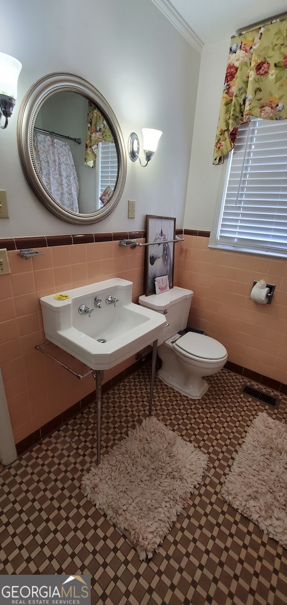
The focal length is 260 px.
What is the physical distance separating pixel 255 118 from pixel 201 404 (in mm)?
2029

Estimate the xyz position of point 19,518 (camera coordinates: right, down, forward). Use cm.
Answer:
(-57, 99, 117)

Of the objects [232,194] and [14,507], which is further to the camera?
[232,194]

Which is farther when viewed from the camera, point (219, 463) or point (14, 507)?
point (219, 463)

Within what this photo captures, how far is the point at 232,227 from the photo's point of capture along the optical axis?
202cm

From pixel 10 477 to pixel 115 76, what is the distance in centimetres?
219

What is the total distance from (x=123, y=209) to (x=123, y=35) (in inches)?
34.0

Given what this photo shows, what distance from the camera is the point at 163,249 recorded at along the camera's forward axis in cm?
204

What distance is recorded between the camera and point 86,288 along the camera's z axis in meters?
1.47

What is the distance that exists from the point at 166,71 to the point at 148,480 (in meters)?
2.45

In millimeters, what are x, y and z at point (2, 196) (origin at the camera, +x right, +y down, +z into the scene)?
(-571, -430, 1037)

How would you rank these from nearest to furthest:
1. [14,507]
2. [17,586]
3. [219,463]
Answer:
1. [17,586]
2. [14,507]
3. [219,463]

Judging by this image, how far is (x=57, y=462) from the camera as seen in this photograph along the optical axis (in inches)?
56.3

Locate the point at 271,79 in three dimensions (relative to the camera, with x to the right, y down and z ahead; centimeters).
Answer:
(77, -135, 156)

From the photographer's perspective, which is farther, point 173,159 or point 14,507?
point 173,159

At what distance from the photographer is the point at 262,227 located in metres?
1.88

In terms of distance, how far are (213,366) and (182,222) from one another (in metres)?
1.26

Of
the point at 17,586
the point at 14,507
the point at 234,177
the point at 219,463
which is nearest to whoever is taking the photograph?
the point at 17,586

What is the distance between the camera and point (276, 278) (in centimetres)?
186

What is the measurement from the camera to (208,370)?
1.79 meters

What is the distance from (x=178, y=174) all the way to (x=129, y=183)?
0.60 m

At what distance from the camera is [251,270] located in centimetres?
197

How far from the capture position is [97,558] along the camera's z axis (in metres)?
1.05
